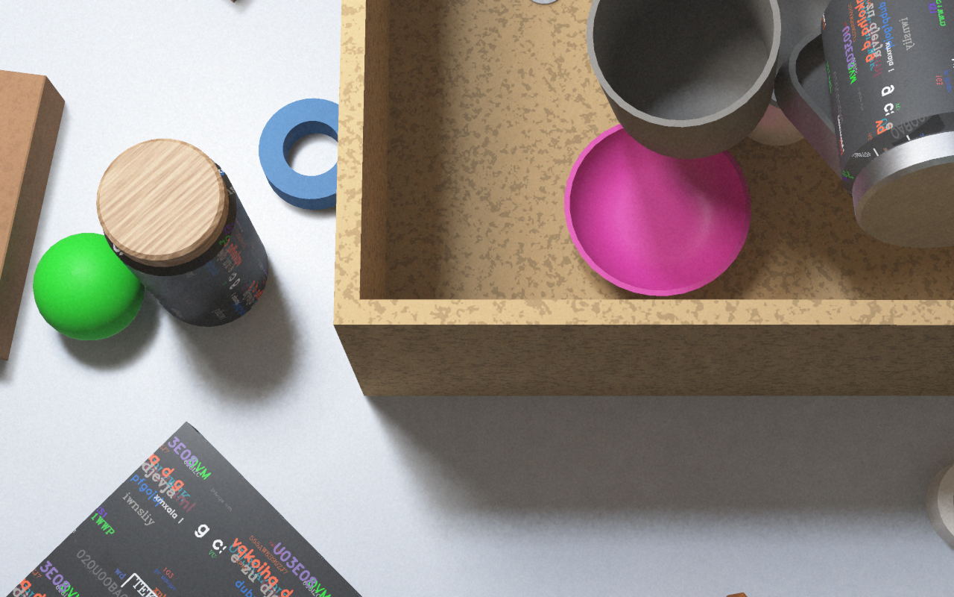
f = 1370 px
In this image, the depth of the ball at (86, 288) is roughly 69.2 cm.
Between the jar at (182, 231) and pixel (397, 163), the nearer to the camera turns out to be the jar at (182, 231).
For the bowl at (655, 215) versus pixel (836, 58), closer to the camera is pixel (836, 58).
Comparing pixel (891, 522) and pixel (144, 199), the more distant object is pixel (891, 522).
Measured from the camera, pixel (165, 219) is 62.2 cm away.
